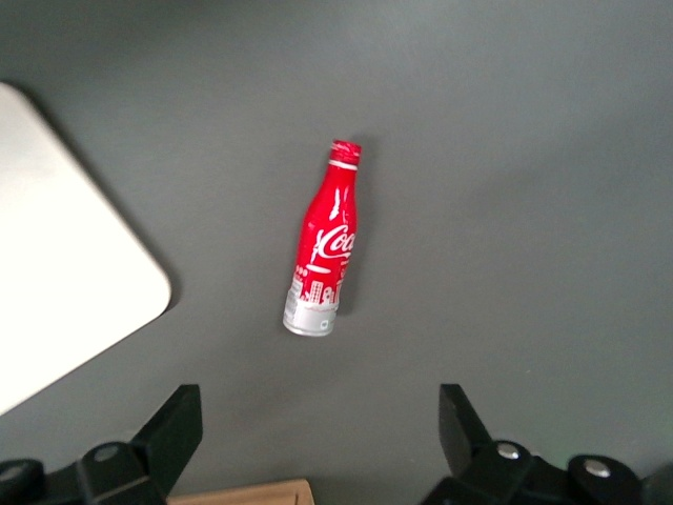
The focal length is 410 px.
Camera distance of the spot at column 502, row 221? Looks like 425 mm.
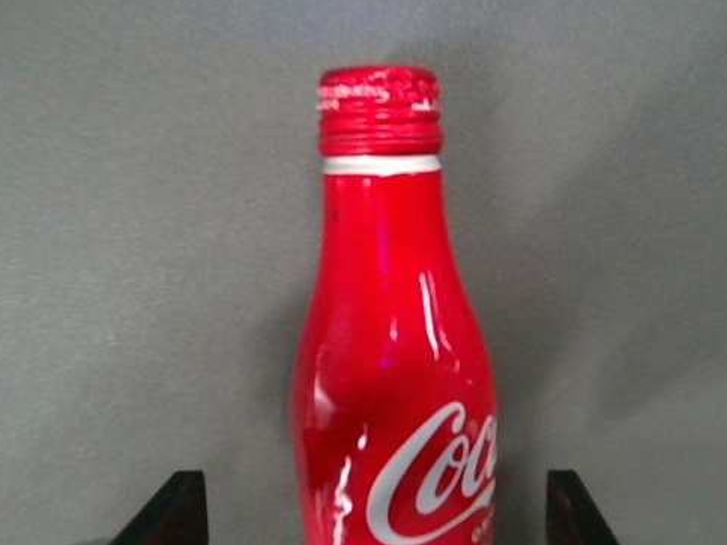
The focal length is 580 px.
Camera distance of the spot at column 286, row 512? Looks like 183 mm.
